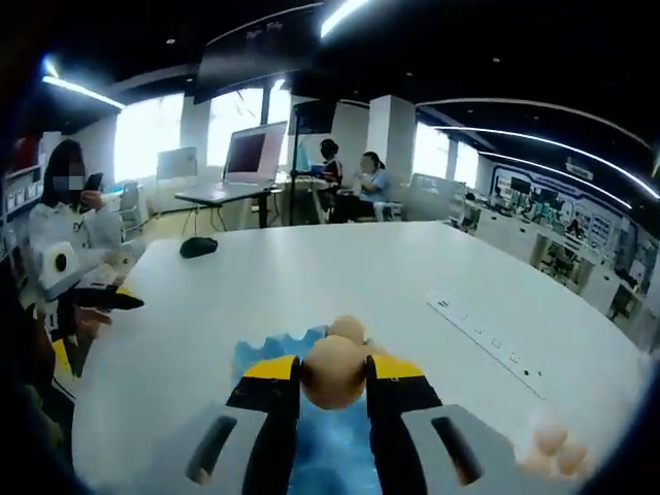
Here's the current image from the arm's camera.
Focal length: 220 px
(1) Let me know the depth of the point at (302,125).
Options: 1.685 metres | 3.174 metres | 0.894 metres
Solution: 1.685 metres
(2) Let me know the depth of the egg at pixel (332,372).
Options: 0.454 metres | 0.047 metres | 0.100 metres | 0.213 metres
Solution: 0.100 metres
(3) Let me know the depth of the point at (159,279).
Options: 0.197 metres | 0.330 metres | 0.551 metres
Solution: 0.330 metres
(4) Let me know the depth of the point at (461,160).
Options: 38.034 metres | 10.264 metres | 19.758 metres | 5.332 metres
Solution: 5.332 metres
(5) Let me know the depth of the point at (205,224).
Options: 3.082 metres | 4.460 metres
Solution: 3.082 metres
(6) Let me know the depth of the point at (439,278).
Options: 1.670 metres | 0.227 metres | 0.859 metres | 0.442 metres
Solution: 0.442 metres
